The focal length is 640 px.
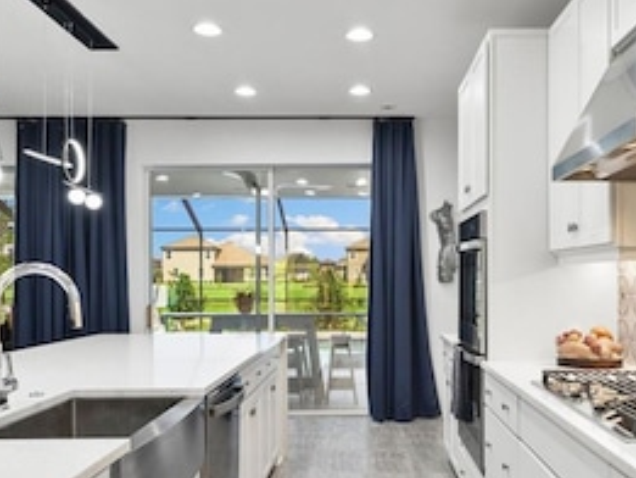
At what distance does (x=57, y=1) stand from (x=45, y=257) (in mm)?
3011

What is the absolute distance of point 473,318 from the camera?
330cm

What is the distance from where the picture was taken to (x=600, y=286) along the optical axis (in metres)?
2.98

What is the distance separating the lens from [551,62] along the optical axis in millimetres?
2929

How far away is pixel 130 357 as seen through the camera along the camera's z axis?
316 cm

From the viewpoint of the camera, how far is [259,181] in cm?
627

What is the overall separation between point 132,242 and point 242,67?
2.31 metres

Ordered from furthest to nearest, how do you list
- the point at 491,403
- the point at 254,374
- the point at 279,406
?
the point at 279,406, the point at 254,374, the point at 491,403

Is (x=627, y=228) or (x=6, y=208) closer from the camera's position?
(x=627, y=228)

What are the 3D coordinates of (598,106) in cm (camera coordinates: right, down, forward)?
(89, -41, 199)

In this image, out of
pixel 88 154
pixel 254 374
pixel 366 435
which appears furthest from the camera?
pixel 88 154

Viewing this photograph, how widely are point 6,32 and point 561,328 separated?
3740 mm

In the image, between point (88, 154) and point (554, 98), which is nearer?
point (554, 98)

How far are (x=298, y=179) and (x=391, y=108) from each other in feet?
3.73

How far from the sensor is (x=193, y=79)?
5.04 meters

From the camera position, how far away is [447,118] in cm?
594

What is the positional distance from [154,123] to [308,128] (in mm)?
1460

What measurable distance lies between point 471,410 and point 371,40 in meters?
2.37

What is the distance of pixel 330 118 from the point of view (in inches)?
239

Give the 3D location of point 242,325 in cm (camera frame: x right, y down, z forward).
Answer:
(-71, 86, 625)

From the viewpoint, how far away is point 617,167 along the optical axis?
2.05 meters

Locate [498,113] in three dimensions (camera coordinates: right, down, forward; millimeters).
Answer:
(869, -589, 3047)

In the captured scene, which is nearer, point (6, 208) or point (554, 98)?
point (554, 98)
